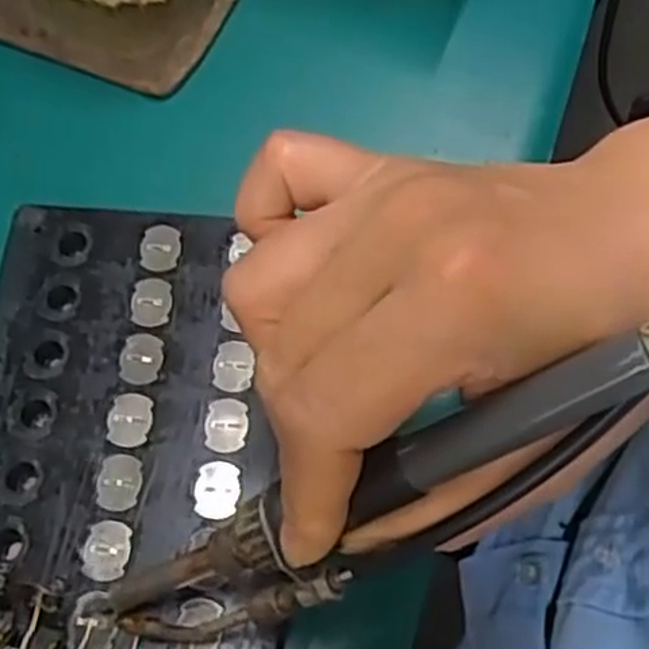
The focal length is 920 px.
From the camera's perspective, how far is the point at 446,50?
39.0 cm

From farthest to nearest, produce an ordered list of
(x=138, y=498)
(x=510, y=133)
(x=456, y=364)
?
1. (x=510, y=133)
2. (x=138, y=498)
3. (x=456, y=364)

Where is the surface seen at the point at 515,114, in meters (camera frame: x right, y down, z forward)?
(0.077, -0.085, 0.369)

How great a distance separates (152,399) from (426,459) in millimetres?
124

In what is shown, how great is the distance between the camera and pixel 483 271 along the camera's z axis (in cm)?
18.7

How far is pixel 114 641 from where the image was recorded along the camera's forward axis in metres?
0.276

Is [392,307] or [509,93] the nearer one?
[392,307]

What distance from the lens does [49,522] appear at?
29.0 centimetres

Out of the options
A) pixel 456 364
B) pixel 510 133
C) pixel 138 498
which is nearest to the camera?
pixel 456 364

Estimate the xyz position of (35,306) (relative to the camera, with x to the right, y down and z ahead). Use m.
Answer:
(-0.099, -0.006, 0.321)

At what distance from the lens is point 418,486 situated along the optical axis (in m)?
0.215

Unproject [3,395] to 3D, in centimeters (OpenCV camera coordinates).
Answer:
(-10.5, 2.3, 30.7)

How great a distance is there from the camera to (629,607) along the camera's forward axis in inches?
9.74

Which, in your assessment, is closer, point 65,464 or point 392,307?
point 392,307

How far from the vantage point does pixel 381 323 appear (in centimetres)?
19.2

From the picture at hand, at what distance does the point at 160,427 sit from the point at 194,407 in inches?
0.49

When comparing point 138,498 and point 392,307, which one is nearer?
point 392,307

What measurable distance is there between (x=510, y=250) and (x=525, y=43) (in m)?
0.221

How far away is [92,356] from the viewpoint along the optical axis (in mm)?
313

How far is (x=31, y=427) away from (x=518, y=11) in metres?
0.259

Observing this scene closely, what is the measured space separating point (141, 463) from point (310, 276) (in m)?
0.110

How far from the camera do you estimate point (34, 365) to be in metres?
0.312

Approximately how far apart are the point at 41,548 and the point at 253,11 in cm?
23.4
